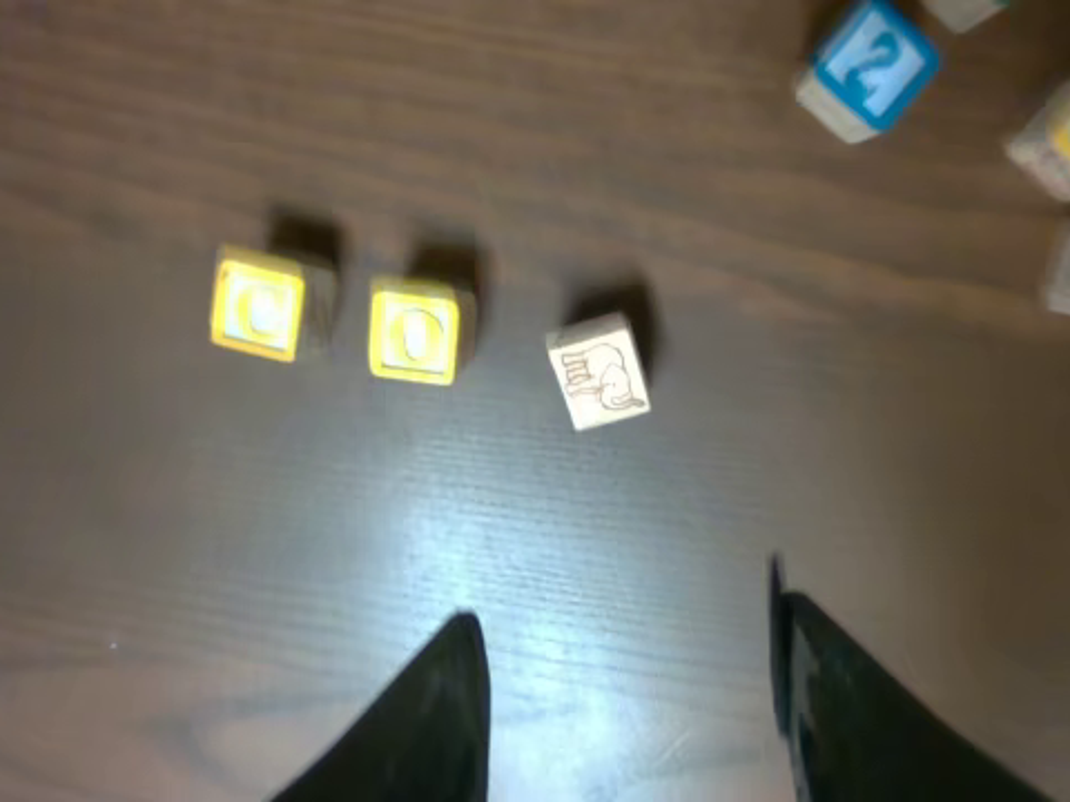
What's the grasp width for the yellow-topped cube at column 257, row 301?
3 centimeters, roughly.
How much is the width of the yellow cube at column 417, row 315?
My estimate is 3 centimeters.
Judging from the image, how far is the yellow-topped cube at column 257, row 301 from the yellow cube at column 417, row 315?
That's roughly 6 centimeters.
